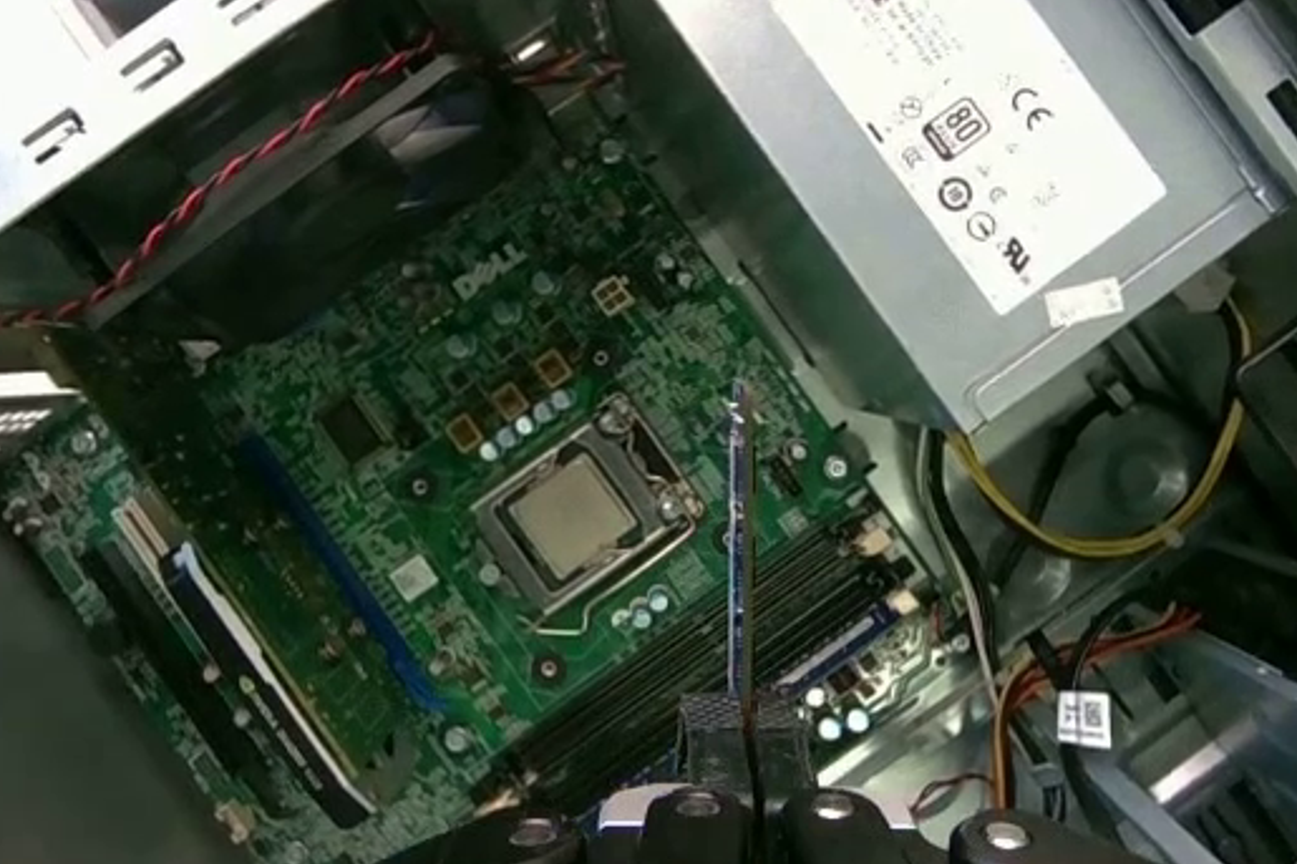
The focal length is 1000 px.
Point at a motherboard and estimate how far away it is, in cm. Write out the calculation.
Pixel: (394, 555)
Edges: (126, 673), (766, 338)
Size in the image = √((766 - 126)² + (673 - 338)²) = 722 px
True size ≈ 24.4 cm
Depth = focal length · true size / size in the image = 1000 · 24.4 / 722 = 33.8 cm
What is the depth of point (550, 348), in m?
0.336
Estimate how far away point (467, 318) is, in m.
0.339
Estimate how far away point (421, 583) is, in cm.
33.5
